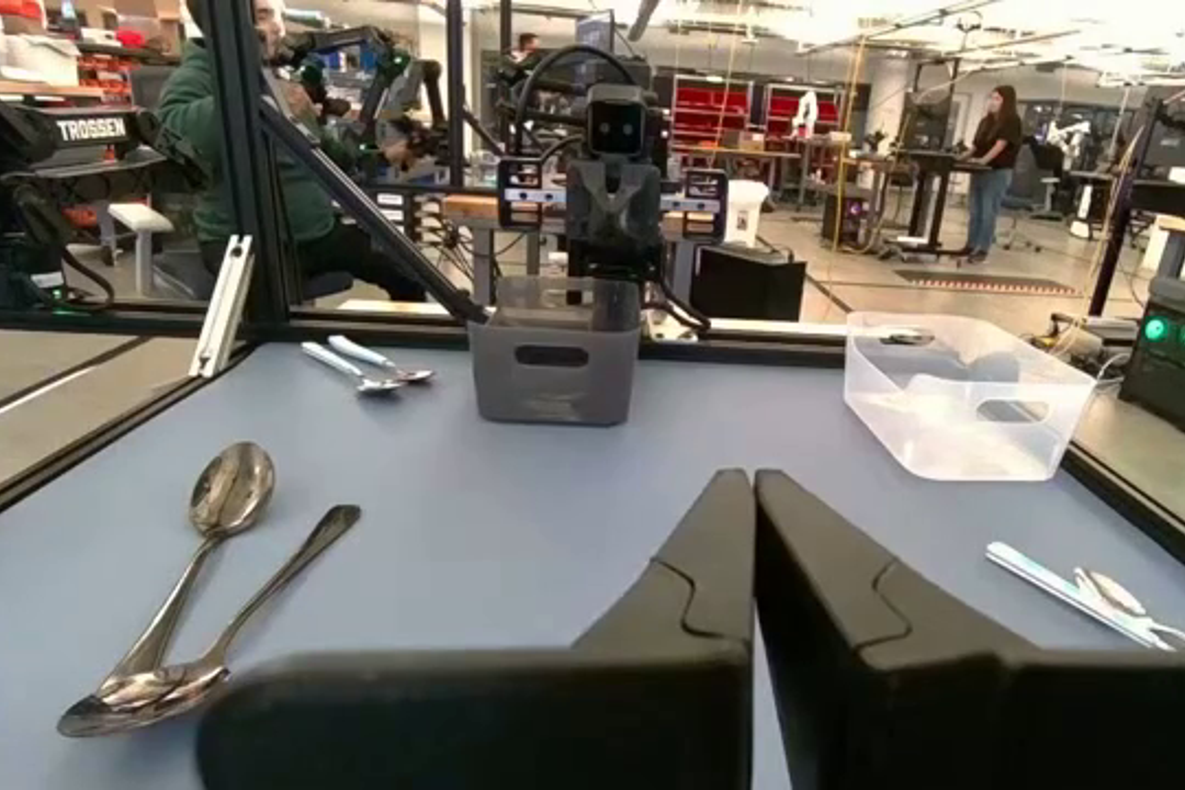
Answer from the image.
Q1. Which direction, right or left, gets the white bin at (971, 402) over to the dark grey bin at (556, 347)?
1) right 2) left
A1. 2

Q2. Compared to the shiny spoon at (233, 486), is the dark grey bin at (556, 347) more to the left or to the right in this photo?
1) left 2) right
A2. 2

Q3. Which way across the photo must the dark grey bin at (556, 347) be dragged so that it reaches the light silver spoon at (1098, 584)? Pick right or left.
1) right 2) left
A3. 1

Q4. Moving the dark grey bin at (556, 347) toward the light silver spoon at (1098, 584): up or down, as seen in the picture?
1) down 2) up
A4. 1

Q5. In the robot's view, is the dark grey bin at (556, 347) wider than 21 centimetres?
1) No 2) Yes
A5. 1

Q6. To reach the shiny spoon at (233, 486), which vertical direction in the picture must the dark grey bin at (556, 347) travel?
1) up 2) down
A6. 2

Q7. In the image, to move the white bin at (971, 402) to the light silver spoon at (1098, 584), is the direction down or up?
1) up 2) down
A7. 2

